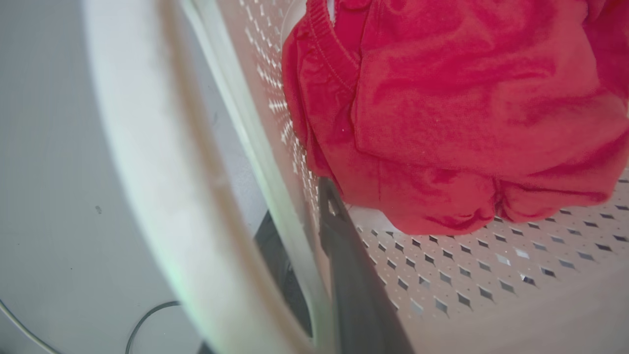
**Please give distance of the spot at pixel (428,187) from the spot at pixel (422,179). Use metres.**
0.008 m

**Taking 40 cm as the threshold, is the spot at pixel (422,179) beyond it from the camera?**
no

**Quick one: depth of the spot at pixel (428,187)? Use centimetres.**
17.9 cm

